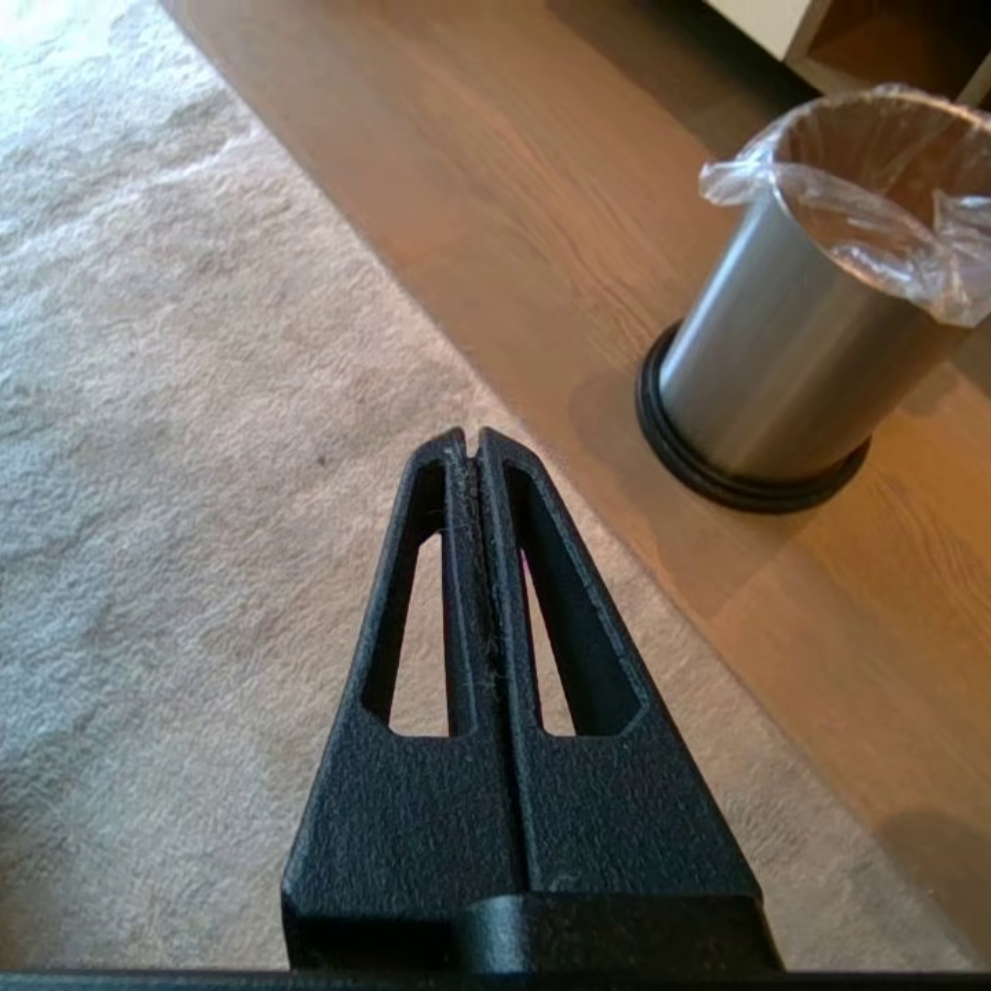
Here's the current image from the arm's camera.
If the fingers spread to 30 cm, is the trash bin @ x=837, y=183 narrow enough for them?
yes

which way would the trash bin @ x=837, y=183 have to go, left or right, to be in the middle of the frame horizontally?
left

